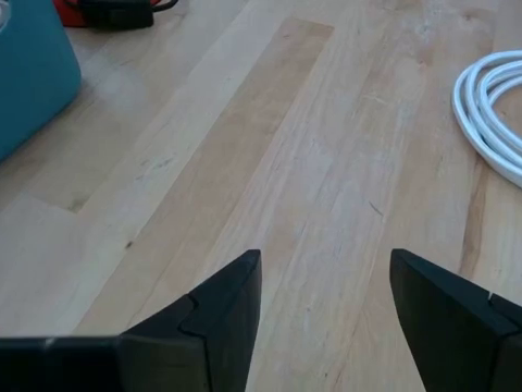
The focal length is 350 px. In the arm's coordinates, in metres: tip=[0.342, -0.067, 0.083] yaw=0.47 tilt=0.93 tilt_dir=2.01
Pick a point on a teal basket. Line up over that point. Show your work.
Teal basket: pixel (12, 81)
Going straight down, the gripper lands at: (303, 336)
Offset right in the image: about -0.187 m
Offset up in the image: about 0.141 m
Image right, in the arm's axes = (cos(yaw), sin(yaw)) = (cos(0.47), sin(0.47)) = (0.892, 0.453)
Image up, in the arm's axes = (-sin(yaw), cos(yaw)) = (-0.453, 0.892)
Move = offset right * image right + offset up * image up = -0.187 * (0.892, 0.453) + 0.141 * (-0.453, 0.892) = (-0.231, 0.041) m
New position = tip + move = (0.342, -0.067) + (-0.231, 0.041) = (0.111, -0.026) m
Distance to move = sqrt((-0.231)^2 + 0.041^2) = 0.235 m
Lined up already (within 0.02 m)? 0.235 >= 0.02, so no
